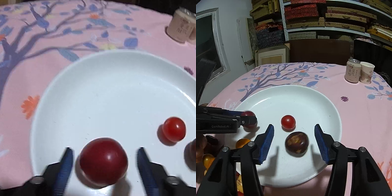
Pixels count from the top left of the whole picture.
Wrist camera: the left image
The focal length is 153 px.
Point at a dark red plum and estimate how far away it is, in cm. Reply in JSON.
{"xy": [103, 164], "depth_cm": 10.8}
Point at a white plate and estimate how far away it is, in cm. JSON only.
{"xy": [106, 79], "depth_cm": 19.6}
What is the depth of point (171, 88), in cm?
21.8
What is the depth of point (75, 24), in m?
0.290
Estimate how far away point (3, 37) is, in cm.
22.9
